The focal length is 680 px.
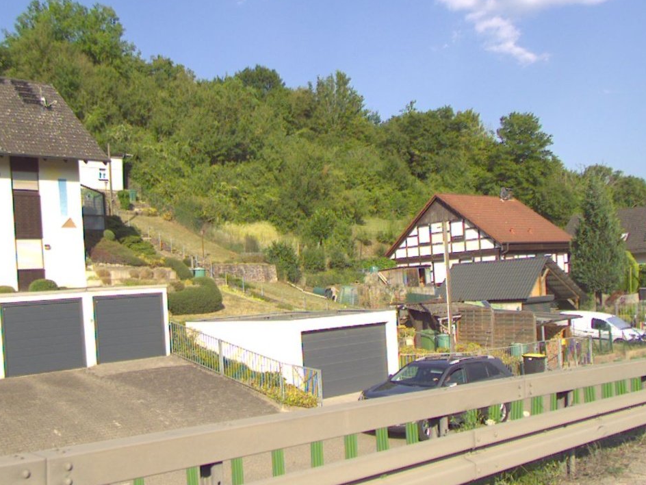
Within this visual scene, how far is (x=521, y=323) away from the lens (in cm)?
2933

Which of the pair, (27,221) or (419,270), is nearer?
(27,221)

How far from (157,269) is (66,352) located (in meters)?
11.8

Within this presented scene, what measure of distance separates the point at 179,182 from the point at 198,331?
34.0 meters

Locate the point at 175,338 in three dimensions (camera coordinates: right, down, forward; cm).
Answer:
(-533, 332, 2403)

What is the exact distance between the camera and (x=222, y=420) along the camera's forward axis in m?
17.2

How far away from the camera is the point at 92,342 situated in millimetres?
20619

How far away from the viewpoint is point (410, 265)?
149 ft

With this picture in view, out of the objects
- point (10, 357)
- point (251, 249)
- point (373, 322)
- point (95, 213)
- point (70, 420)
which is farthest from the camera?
point (251, 249)

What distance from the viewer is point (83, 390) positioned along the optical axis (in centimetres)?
1799

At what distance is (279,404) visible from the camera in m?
19.0

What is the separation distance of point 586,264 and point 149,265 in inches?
1007

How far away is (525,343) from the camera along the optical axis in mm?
28429

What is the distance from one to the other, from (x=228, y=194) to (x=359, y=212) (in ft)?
58.6

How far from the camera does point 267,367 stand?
21793 millimetres

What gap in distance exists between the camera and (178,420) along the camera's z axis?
16764mm

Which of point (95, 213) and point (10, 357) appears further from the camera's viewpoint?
point (95, 213)

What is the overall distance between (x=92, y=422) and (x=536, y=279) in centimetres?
2914

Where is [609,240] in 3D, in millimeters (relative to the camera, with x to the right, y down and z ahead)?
(16144, 1, 41688)

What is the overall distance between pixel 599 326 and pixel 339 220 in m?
30.9

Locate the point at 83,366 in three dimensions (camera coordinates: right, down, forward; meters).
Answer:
(-7.47, 3.72, 20.25)

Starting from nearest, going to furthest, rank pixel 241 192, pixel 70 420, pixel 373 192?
pixel 70 420 → pixel 241 192 → pixel 373 192

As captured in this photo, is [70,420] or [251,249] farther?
[251,249]
